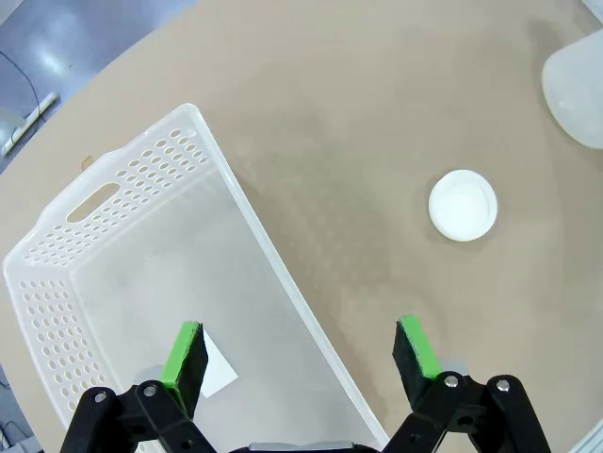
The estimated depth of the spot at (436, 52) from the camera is 26 centimetres.
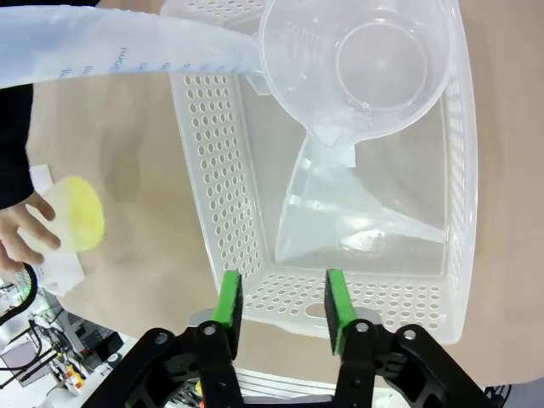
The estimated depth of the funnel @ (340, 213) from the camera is 28 centimetres.
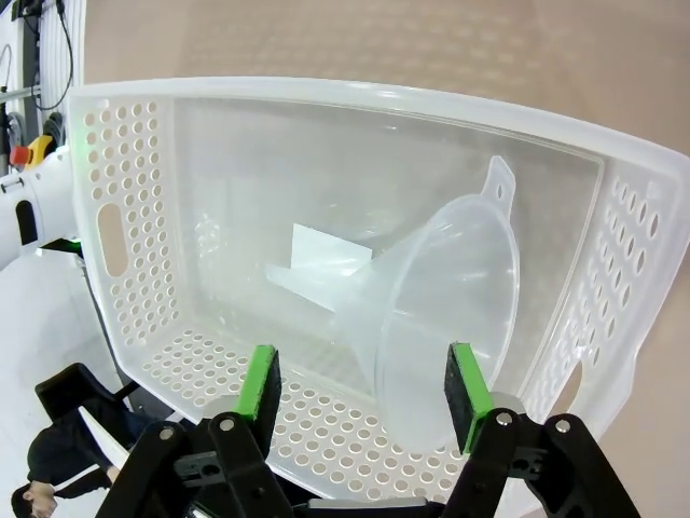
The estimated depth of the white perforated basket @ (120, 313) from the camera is 25 centimetres.
